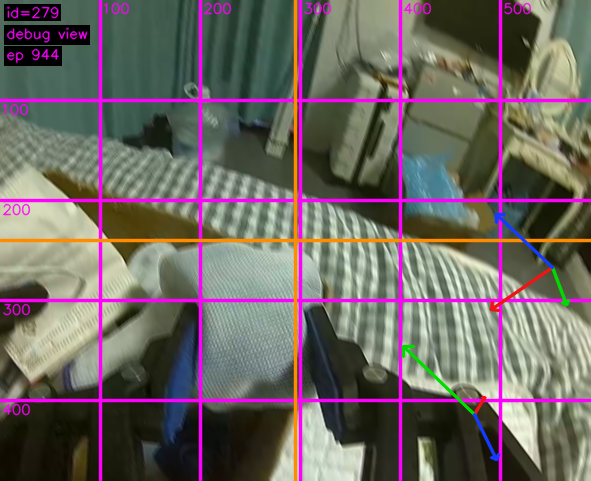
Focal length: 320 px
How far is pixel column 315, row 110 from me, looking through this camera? 6 feet
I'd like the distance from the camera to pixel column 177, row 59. 6 feet
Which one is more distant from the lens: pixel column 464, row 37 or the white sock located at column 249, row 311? pixel column 464, row 37
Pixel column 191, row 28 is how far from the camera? 5 feet
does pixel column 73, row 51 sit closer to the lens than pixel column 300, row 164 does yep
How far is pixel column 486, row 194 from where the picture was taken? 5 feet
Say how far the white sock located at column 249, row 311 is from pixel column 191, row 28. 7 feet
